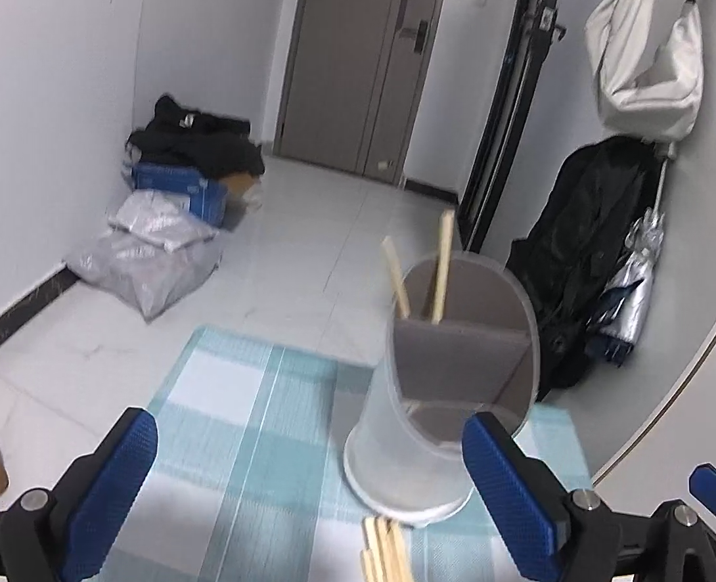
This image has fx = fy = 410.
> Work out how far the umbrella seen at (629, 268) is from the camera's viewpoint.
18.4 inches
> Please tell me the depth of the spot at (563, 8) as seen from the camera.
32.6 inches
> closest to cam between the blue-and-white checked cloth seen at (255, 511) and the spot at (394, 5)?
the blue-and-white checked cloth seen at (255, 511)
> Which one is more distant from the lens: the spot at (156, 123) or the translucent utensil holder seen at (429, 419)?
the spot at (156, 123)
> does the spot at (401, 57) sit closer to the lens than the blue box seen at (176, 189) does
nope
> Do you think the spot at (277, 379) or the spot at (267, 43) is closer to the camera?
the spot at (277, 379)
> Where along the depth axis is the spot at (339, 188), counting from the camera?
89.1 inches
